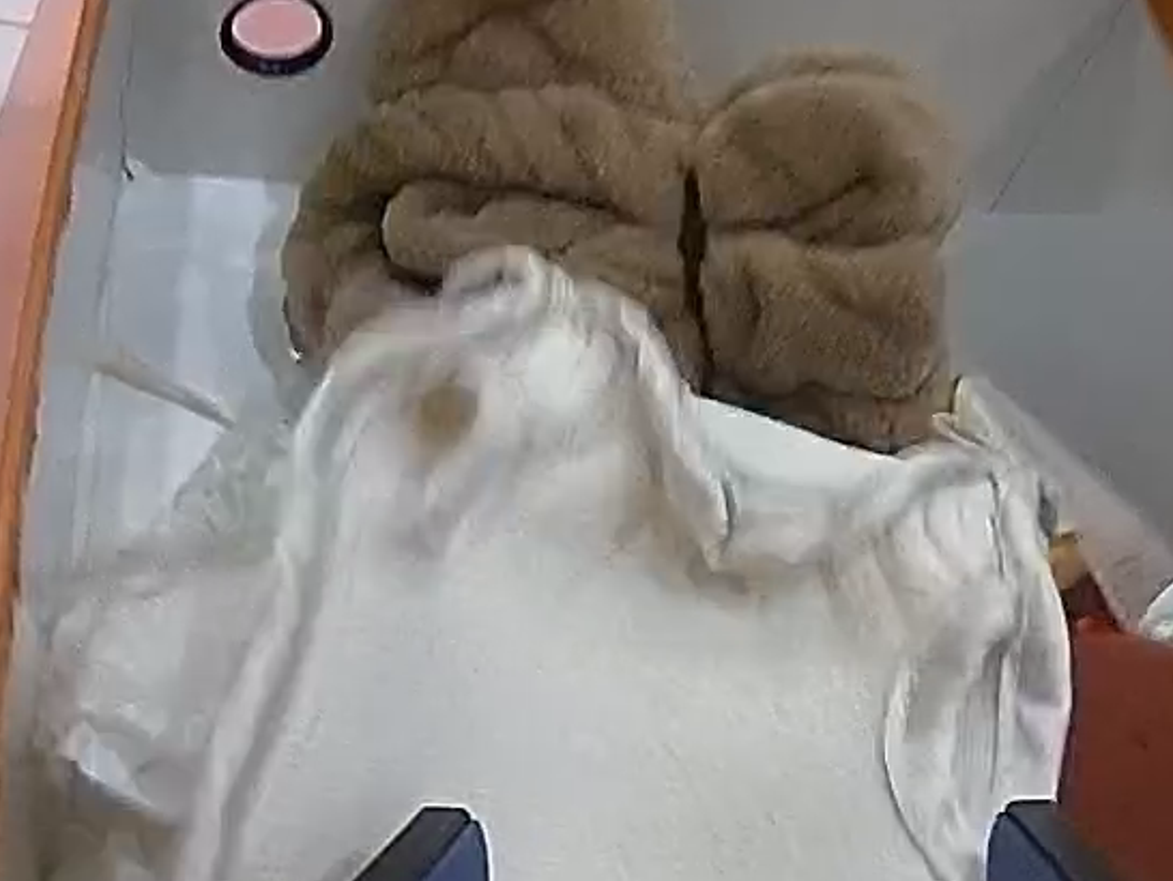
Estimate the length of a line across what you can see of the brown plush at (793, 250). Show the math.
Real size: about 4.1 cm
Opposite edges: (699, 250), (942, 250)
Size in pixels = 942 - 699 = 243 px
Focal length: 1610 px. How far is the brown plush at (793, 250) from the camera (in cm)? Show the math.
Distance = focal length * real size / size in pixels = 1610 * 4.1 / 243 = 27.2 cm
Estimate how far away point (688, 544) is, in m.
0.22
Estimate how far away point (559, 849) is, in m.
0.20
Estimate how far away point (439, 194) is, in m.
0.29
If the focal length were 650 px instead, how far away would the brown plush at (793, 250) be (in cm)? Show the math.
Distance = focal length * real size / size in pixels = 650 * 4.1 / 243 = 11.0 cm
